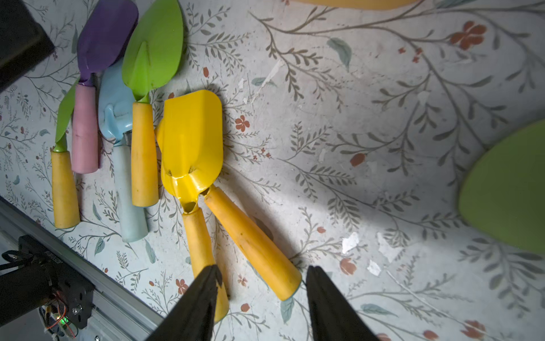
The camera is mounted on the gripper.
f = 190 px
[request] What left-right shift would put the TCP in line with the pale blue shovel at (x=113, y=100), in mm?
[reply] left 174 mm
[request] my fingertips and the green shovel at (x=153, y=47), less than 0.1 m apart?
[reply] nope
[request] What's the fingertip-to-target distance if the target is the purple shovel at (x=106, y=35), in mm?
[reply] around 287 mm
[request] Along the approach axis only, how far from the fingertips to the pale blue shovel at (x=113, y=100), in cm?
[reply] around 16.4 cm
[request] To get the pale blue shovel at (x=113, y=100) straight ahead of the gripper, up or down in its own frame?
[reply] up
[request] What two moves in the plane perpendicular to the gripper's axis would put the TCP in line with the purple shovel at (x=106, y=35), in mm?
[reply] left 180 mm and up 116 mm
